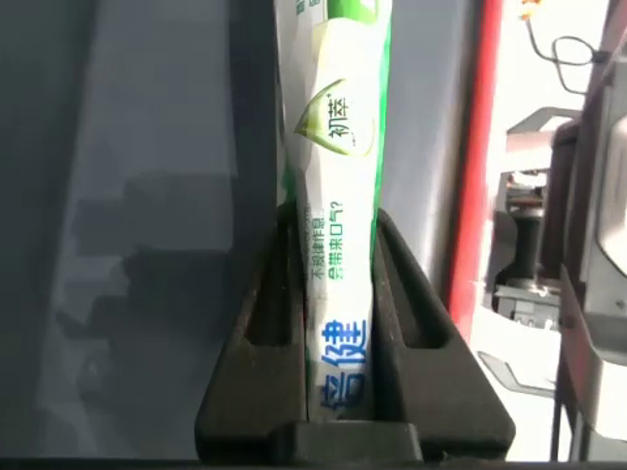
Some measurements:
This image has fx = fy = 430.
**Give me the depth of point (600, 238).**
332 millimetres

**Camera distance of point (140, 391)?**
156 millimetres

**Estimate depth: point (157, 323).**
158 millimetres

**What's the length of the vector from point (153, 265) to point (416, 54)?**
133 millimetres

